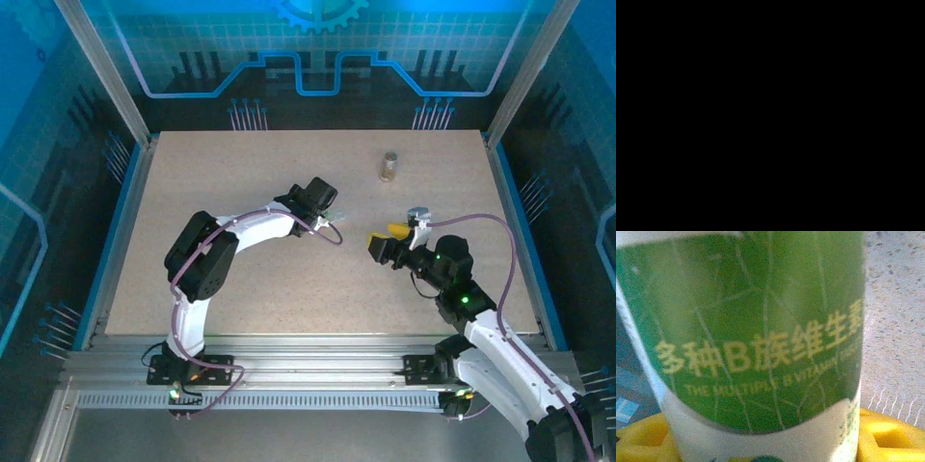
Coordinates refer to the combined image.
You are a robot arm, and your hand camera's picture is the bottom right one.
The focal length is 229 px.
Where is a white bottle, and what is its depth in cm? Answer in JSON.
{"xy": [753, 338], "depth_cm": 4.1}
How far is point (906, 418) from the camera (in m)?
0.402
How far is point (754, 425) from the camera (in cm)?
4.5
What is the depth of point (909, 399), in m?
0.305
